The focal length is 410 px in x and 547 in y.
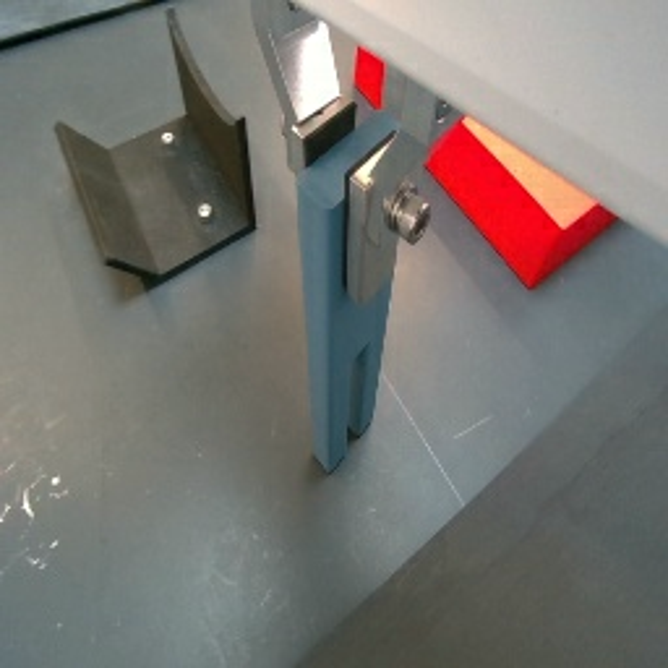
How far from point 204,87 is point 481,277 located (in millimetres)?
229

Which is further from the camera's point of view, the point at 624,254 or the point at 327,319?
the point at 624,254

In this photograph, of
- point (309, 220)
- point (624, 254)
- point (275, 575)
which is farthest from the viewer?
point (624, 254)

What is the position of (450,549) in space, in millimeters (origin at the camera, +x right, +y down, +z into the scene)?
(64, 83, 208)

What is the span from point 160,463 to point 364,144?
0.18 metres

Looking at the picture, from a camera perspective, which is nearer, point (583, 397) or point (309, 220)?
point (309, 220)

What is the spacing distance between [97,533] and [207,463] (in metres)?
0.06

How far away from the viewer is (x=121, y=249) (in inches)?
10.52

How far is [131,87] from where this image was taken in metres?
0.38

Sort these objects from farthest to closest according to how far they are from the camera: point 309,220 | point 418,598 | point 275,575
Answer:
point 275,575 > point 418,598 > point 309,220

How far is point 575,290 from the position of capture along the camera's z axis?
304 mm

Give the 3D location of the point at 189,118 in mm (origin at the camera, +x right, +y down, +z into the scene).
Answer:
(-120, -141, 354)

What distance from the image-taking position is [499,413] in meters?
0.26

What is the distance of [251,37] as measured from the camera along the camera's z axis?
1.400 feet

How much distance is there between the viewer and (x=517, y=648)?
156 mm

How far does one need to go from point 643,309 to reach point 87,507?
38.6 cm

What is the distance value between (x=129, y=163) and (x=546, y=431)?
34.1 centimetres

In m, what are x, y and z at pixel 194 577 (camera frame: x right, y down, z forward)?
(-0.069, 0.096, 0.212)

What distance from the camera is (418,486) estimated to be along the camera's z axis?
23.8cm

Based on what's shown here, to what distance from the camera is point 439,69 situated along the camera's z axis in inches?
2.88

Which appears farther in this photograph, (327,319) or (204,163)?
(204,163)

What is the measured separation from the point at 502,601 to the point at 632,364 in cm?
16.6

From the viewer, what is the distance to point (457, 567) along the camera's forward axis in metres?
0.20
